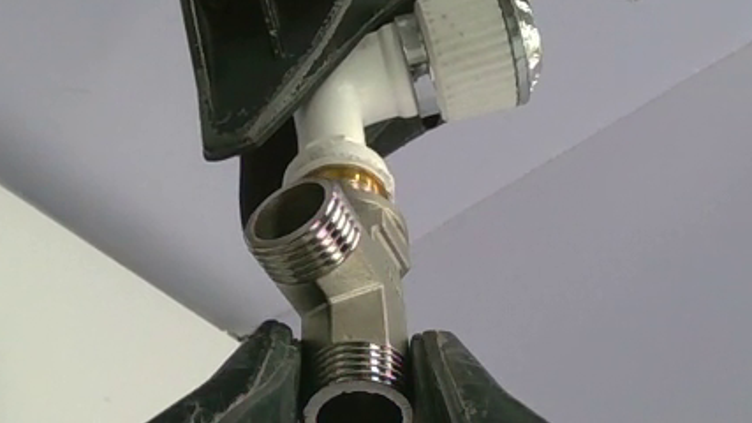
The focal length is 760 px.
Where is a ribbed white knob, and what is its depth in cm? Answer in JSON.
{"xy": [476, 23], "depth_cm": 20.8}
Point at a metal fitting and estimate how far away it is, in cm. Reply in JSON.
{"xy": [326, 231], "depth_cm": 14.1}
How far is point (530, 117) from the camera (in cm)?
91.0
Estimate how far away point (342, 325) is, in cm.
13.6
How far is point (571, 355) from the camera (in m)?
0.822
